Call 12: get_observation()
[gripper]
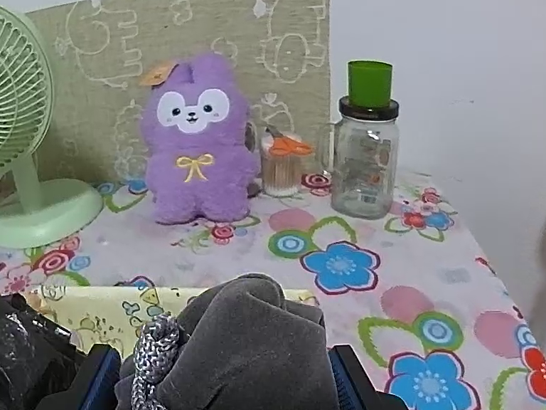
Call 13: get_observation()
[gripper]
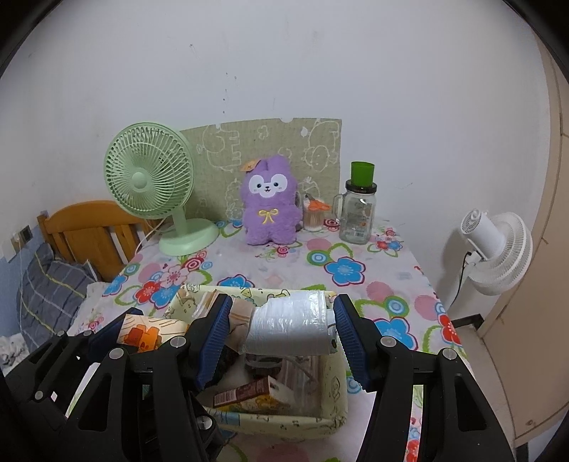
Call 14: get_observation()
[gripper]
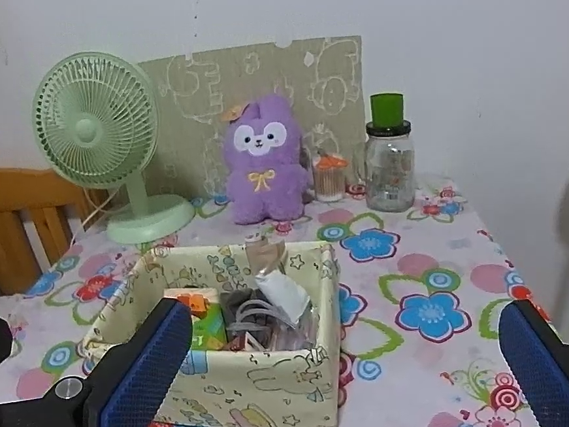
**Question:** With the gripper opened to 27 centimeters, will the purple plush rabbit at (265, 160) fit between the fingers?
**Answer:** Yes

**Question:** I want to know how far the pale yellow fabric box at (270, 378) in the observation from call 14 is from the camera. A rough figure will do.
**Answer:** ~26 centimeters

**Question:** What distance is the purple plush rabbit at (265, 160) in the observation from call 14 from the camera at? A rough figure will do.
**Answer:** ~65 centimeters

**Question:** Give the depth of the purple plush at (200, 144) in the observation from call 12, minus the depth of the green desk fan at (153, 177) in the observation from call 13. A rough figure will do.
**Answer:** 16 centimeters

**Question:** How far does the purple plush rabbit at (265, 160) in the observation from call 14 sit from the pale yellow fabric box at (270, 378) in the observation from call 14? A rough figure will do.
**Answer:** ~44 centimeters

